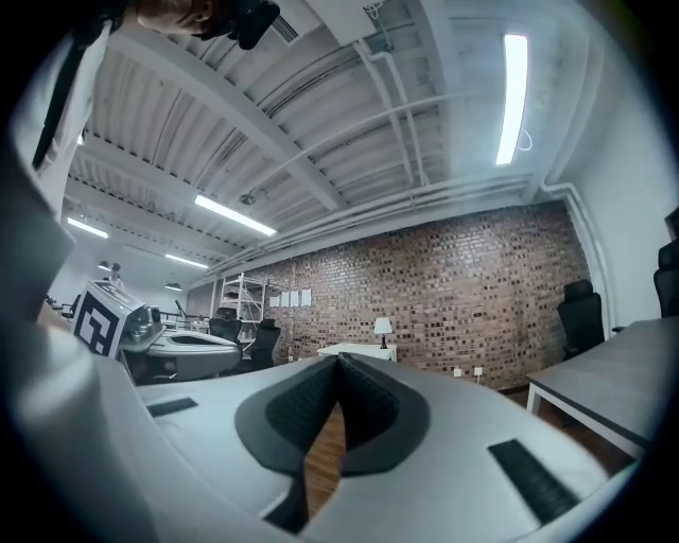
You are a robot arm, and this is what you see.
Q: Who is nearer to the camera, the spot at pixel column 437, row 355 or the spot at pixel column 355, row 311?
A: The spot at pixel column 437, row 355
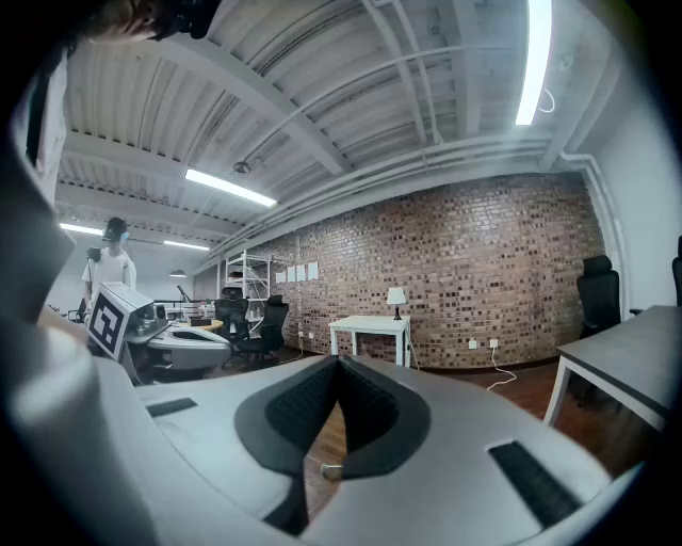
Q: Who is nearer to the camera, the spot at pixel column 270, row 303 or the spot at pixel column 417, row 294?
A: The spot at pixel column 417, row 294
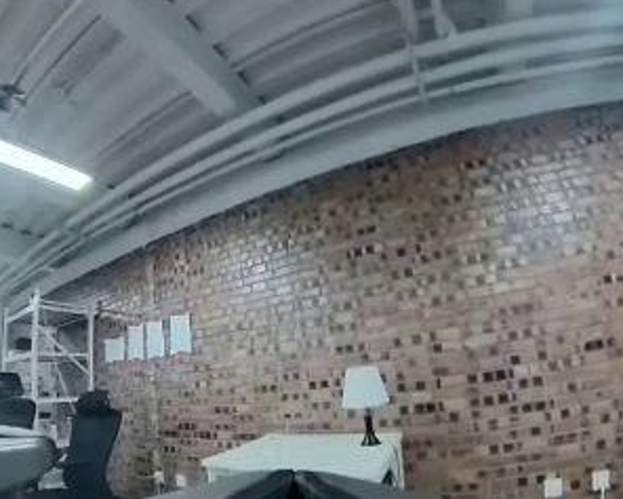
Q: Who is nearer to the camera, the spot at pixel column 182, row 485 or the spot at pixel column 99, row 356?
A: The spot at pixel column 182, row 485
